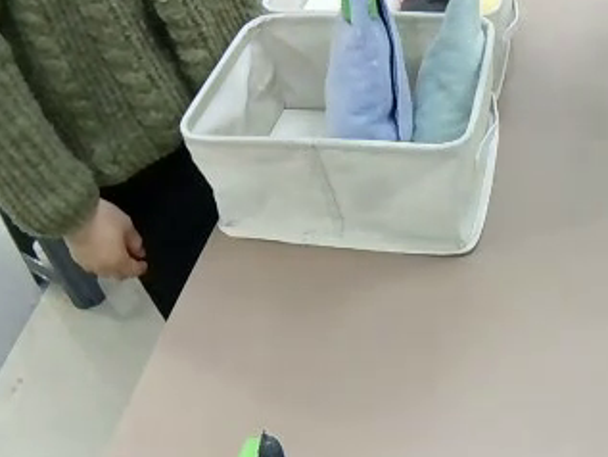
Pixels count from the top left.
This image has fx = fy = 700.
depth diff the surface at 46,265 - the surface at 376,273 (cm):
132.7
dist the surface at 229,352 to the surface at 300,24 (cm):
37.3
the surface at 64,185 depth from viewpoint (cm):
67.0
spatial distance the surface at 64,185 to the surface at 482,452 (cm):
46.5
3D dist the surface at 376,273 to the surface at 46,265 (cm):
157.4
the surface at 229,352 distance from lens (cm):
64.4
the surface at 482,452 distance to camera (cm):
52.6
